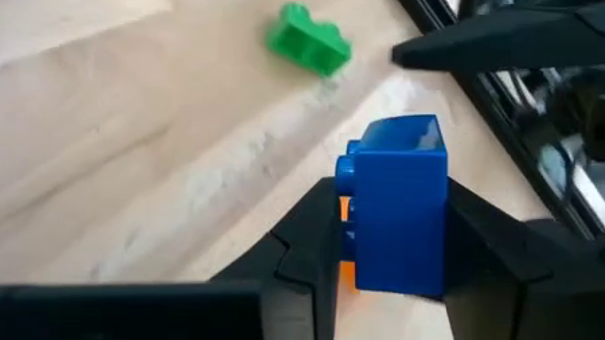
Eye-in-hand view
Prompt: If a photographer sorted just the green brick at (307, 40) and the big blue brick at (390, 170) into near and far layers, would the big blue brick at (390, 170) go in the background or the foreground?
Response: the foreground

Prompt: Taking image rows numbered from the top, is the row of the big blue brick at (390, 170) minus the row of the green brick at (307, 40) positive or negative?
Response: positive

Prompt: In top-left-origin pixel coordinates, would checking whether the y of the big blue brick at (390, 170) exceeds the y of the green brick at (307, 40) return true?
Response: yes

